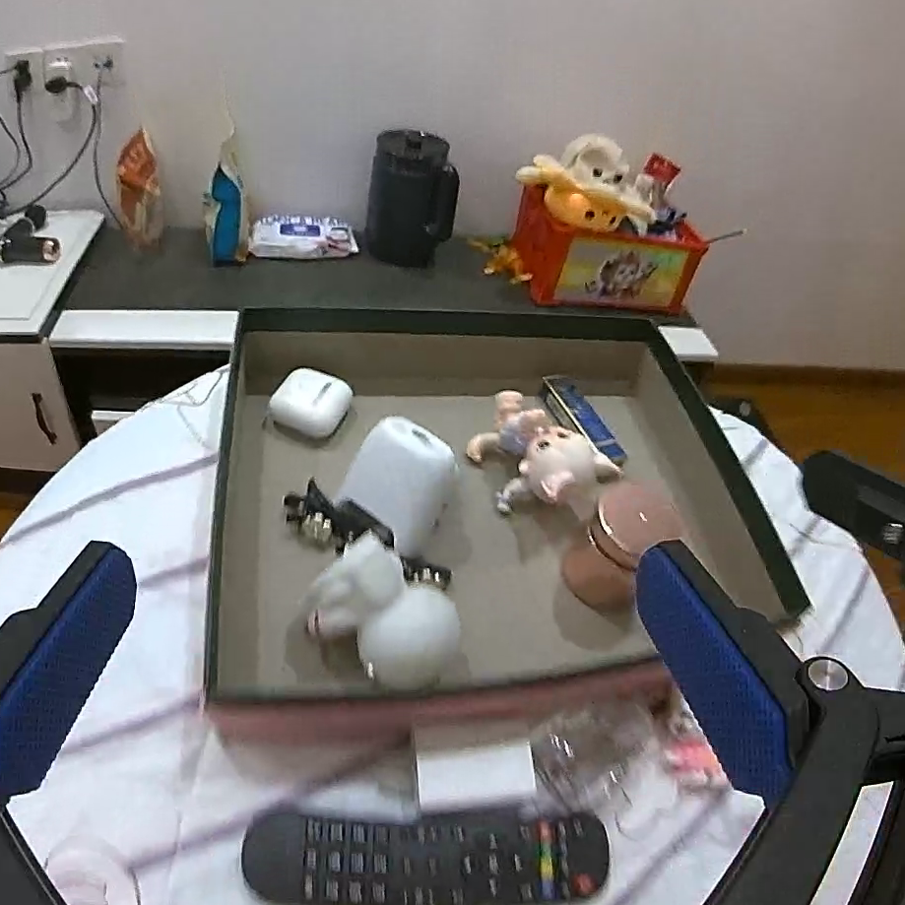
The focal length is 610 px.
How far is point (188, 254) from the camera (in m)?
1.061
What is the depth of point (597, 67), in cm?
100.1
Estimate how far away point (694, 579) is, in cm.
8.9
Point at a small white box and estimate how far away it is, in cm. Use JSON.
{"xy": [474, 771], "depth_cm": 20.5}
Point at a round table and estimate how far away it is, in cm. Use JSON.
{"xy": [118, 719], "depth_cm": 21.6}
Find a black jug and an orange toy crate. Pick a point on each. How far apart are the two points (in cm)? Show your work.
Black jug: at (410, 197), depth ≈ 100.2 cm
Orange toy crate: at (613, 254), depth ≈ 99.8 cm
Gap across the image ≈ 36.9 cm
Depth gap = 100.2 - 99.8 = 0.4 cm
Straight-line distance = sqrt(gap across the image^2 + depth gap^2) = sqrt(36.9^2 + 0.4^2) = 36.9 cm
